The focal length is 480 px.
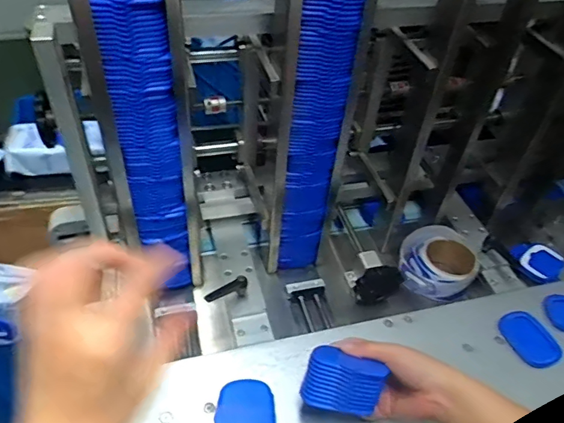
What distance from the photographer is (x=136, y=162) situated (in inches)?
21.81

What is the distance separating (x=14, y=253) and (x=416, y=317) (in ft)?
3.04

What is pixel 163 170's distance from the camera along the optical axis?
573 mm

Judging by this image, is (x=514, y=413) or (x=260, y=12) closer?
(x=514, y=413)

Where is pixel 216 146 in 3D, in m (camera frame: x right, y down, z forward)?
(-0.106, -0.104, 0.775)

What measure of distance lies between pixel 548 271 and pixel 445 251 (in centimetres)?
16.8

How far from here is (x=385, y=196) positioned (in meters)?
0.76

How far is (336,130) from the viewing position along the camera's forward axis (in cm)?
59.6

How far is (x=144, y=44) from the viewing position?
0.47 meters

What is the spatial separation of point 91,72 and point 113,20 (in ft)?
0.19

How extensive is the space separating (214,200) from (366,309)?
0.30 metres

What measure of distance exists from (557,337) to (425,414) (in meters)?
0.27

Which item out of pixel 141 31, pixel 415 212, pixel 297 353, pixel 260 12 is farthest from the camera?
pixel 415 212

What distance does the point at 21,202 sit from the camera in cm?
100.2

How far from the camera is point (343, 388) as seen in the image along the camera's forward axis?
1.652ft

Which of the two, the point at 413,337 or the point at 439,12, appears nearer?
the point at 439,12

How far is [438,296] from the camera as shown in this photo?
737mm

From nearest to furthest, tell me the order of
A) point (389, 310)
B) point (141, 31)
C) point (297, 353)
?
point (141, 31), point (297, 353), point (389, 310)

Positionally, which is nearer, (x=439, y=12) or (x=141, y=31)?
(x=141, y=31)

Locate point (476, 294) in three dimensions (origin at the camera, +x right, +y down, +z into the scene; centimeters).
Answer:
(30.2, 12.9, 74.9)

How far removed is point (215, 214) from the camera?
0.76 metres

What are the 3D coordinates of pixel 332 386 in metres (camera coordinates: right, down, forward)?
(0.053, 0.184, 0.506)

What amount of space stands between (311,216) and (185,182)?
199 mm
